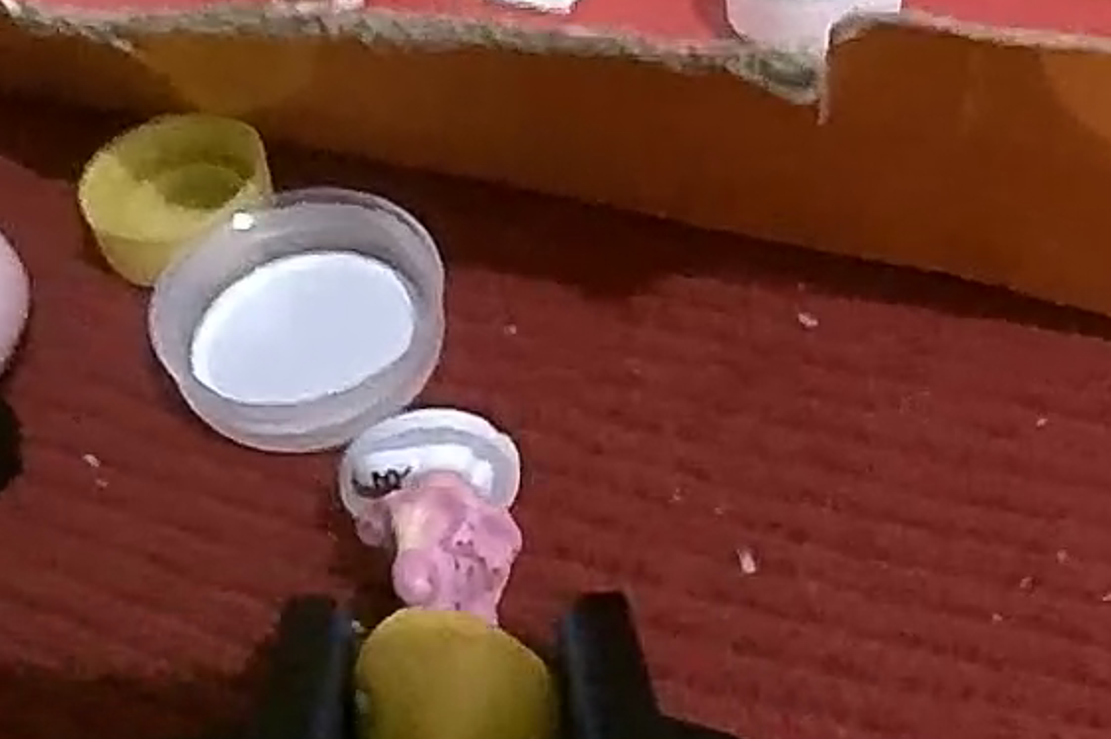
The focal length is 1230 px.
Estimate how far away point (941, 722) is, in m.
0.127
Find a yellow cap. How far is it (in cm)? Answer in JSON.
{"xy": [153, 190], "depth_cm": 19.7}
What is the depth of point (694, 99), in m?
0.146
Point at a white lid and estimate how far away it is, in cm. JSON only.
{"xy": [295, 323], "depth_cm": 17.5}
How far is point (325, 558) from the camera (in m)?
0.152
